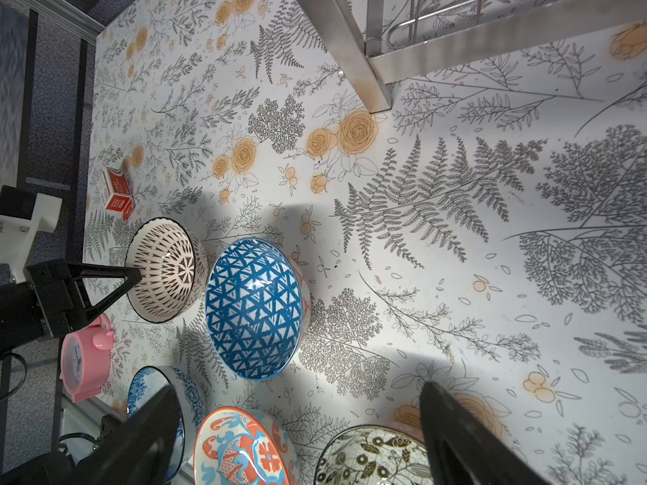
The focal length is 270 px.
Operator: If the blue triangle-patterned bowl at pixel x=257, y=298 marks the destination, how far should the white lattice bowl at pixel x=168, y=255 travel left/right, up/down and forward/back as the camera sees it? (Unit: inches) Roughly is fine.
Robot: 5 inches right, 2 inches down and 3 inches back.
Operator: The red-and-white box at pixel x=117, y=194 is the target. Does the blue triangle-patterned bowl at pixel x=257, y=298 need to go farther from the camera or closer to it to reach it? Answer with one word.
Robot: Farther.
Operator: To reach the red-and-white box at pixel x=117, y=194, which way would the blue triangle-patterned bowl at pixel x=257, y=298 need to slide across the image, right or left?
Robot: Left.
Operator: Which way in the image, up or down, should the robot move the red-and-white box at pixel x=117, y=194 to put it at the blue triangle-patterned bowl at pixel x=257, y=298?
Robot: Down.
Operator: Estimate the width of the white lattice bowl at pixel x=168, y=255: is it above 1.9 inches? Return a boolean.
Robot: True
